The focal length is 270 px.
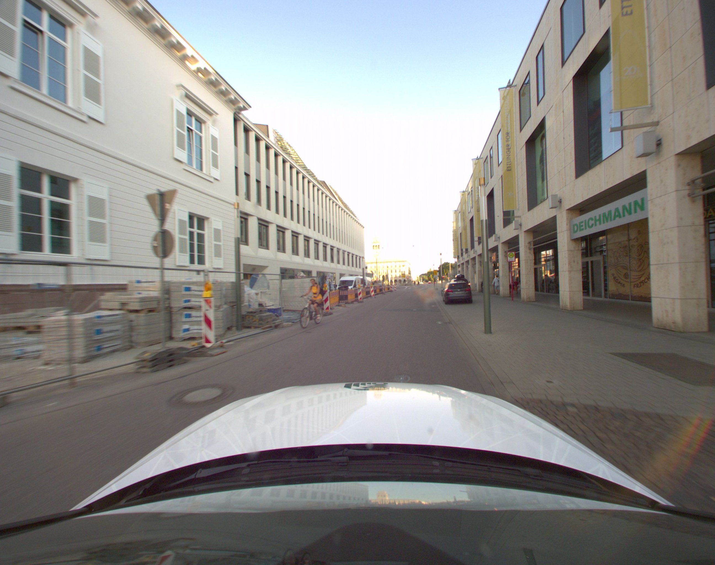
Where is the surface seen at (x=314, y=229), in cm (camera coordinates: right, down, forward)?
(-544, -573, 3030)

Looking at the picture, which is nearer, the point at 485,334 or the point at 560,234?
the point at 485,334

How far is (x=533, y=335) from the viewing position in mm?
6977

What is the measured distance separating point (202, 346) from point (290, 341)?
201 centimetres

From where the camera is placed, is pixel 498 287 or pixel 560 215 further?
pixel 498 287

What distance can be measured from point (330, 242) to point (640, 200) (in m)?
29.7

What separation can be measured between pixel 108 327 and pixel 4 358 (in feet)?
7.96

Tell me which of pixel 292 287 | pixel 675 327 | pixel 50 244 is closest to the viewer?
pixel 675 327

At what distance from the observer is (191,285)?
25.4ft

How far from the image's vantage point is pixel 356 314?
13.6 metres

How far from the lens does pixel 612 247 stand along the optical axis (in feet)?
44.3

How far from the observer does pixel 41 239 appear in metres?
8.25

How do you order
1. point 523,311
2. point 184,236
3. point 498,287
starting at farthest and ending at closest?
1. point 498,287
2. point 184,236
3. point 523,311

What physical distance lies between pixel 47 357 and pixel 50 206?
556 cm

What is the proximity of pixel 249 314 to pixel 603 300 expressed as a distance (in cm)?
1747

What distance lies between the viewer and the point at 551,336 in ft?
22.2

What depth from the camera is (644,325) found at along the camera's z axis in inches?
291

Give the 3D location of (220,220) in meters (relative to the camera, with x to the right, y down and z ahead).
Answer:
(-8.24, -3.48, 15.49)

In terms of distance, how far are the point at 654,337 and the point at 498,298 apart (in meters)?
14.1

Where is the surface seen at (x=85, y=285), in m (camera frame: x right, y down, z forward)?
(-9.54, 0.16, 9.20)

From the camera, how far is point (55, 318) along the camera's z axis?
6.15 metres

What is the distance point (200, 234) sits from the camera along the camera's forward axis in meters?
14.4
